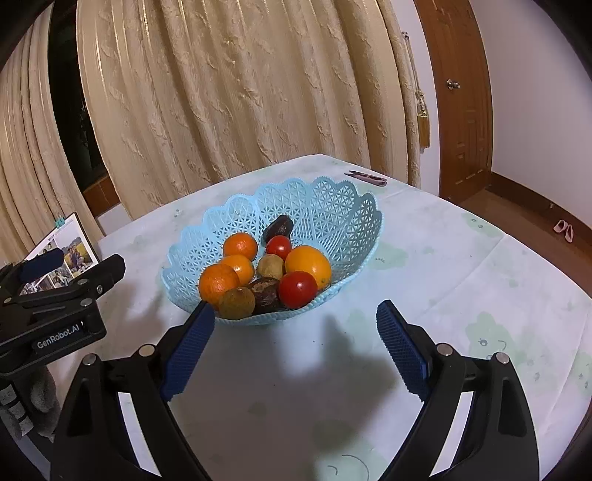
Prompt: ok so the surface at (188, 363) and the surface at (419, 65), which one is further away from the camera in this shot
Response: the surface at (419, 65)

Prompt: What's the camera's distance to the surface at (335, 84)? Report lengths in millimeters.
Response: 670 millimetres

Prompt: Camera-wise, the surface at (211, 323) or the surface at (183, 306), which is closer?
Response: the surface at (211, 323)

Prompt: Depth of the surface at (286, 338) from the viewer? Report lengths in millimeters.
Response: 170 millimetres

Prompt: What is the distance between the camera and the surface at (131, 83)? Report lengths in millimeters.
Response: 414 millimetres

